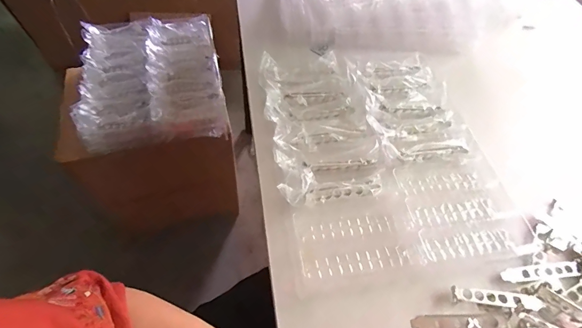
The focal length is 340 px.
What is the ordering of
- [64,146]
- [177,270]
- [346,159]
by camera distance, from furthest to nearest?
[177,270] → [64,146] → [346,159]

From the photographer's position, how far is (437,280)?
457 millimetres

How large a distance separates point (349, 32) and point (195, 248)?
0.885 meters

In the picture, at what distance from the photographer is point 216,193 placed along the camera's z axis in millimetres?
1114

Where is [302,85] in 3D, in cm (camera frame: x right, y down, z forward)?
(2.1, -14.7, 63.6)

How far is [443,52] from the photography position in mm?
731

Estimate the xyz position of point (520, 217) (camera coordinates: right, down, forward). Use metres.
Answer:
(0.346, 0.081, 0.515)

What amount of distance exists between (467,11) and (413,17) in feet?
0.380

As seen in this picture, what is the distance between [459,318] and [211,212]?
0.876 metres

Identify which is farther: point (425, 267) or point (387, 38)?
point (387, 38)

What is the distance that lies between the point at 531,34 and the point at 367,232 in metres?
0.695

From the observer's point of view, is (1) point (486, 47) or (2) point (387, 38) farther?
(1) point (486, 47)

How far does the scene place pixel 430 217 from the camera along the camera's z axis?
20.08 inches

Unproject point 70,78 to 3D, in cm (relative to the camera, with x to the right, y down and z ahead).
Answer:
(-62.8, -24.2, 97.2)

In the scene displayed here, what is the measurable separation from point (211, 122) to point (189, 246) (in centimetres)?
54.6

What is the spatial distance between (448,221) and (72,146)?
0.836m

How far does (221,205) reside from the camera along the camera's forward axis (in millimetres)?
1162

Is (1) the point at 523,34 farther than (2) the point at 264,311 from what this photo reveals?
Yes

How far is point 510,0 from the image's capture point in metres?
0.799

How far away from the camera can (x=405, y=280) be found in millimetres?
454

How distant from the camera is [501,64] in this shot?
855 mm

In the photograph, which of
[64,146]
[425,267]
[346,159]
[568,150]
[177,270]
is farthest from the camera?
[177,270]

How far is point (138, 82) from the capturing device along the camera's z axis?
0.849 meters
